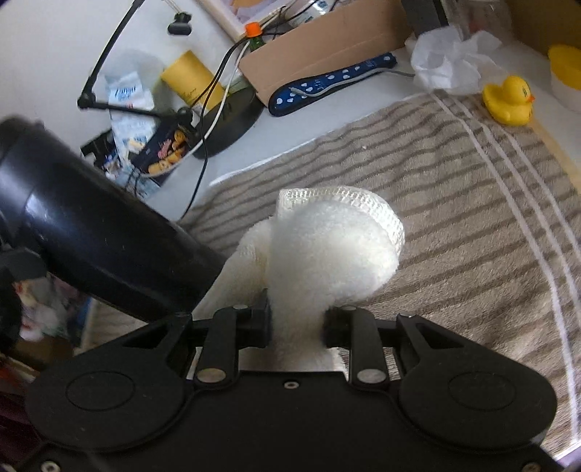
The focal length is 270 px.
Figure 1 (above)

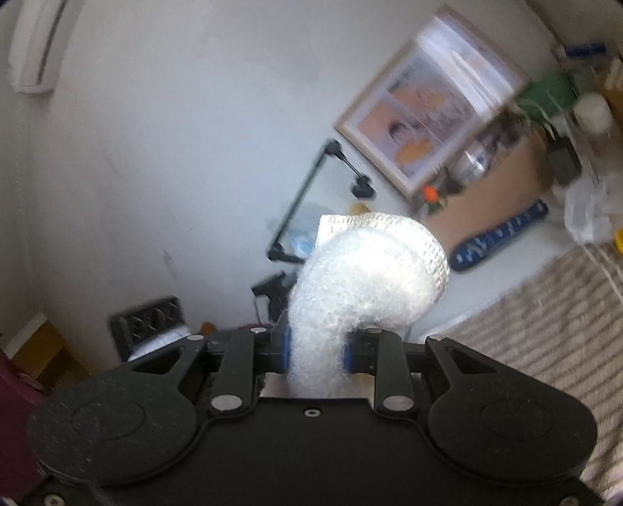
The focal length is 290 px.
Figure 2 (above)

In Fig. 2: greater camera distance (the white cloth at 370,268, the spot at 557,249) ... the spot at 557,249
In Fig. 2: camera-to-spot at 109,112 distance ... 741 millimeters
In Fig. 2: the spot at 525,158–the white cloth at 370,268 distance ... 432 millimeters
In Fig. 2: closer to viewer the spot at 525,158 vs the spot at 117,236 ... the spot at 525,158
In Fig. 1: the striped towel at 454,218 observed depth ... 153 millimeters
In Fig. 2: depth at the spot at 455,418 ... 49 millimeters
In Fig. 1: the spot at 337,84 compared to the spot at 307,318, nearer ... the spot at 307,318
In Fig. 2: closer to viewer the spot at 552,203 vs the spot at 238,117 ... the spot at 552,203
